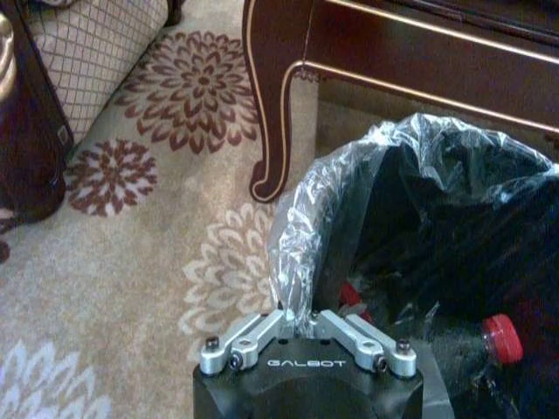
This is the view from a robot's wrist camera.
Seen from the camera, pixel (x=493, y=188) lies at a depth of 21.2 cm.
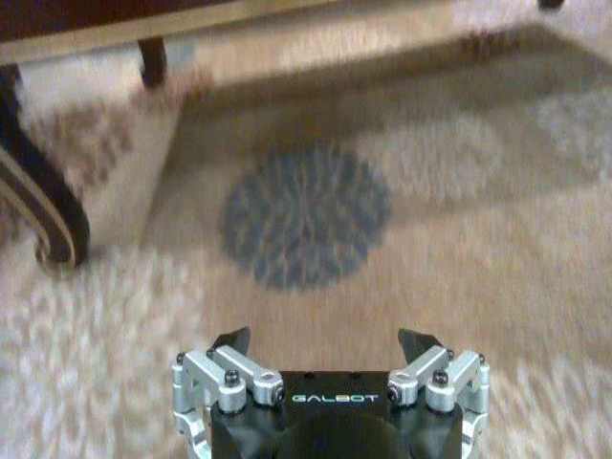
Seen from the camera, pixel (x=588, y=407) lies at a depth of 38.6 cm.
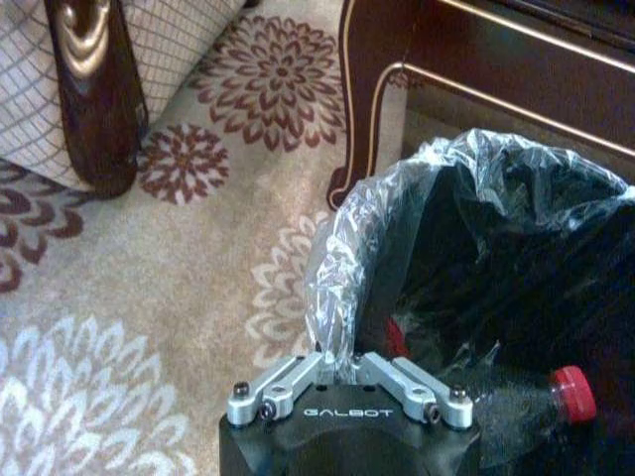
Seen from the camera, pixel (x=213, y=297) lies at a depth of 63.4 cm.
